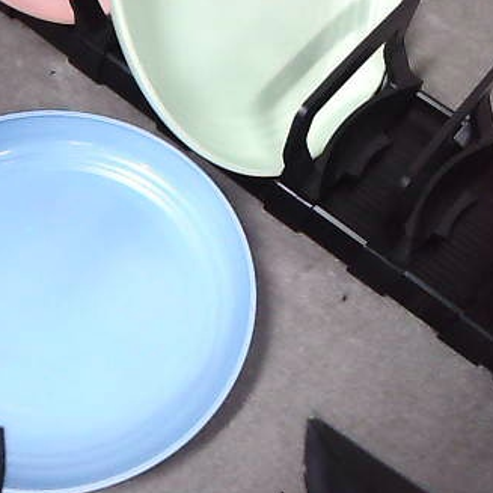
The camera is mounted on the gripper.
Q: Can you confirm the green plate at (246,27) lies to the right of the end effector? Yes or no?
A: Yes.
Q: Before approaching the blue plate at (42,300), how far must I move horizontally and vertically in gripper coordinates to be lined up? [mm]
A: Left by 56 mm, down by 62 mm.
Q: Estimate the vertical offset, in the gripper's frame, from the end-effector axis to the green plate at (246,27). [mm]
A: Up by 67 mm.
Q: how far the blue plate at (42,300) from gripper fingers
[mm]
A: Approx. 229 mm.
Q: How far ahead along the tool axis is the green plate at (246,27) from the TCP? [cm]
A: Approx. 27.9 cm.
